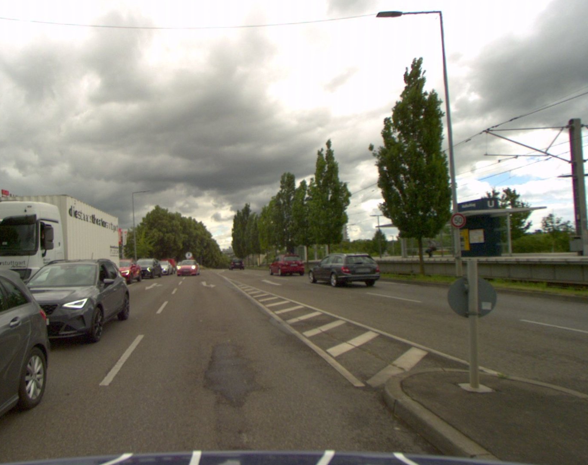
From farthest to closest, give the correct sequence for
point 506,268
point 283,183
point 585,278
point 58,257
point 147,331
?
point 283,183
point 506,268
point 585,278
point 58,257
point 147,331

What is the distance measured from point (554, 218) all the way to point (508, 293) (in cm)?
3033

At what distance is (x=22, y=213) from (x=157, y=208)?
59495 millimetres

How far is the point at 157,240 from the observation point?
62342 mm

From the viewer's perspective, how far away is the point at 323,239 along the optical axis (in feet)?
99.5

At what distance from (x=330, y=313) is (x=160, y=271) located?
23.7 m

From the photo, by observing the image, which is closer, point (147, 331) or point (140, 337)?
point (140, 337)

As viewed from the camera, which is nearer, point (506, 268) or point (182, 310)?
point (182, 310)

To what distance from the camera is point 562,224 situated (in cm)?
4004

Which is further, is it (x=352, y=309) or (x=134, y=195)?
(x=134, y=195)

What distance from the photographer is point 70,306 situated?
5.87 meters

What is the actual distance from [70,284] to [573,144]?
2338 cm

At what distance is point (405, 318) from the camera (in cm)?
986

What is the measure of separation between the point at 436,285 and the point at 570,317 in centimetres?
681

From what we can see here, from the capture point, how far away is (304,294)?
15681mm

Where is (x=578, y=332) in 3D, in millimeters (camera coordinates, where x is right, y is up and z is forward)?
(4937, -1859, 8537)

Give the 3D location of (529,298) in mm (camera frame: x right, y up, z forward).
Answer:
(6479, -1974, 13292)

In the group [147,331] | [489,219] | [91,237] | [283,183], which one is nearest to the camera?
[147,331]

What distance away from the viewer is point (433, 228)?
1984 centimetres

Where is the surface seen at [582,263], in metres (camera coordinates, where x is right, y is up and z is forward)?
(11.19, -1.35, 19.30)

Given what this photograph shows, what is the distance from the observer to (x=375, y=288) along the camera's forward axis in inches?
686

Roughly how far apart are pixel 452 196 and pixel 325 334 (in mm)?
14305

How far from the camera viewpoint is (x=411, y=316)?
34.0 feet
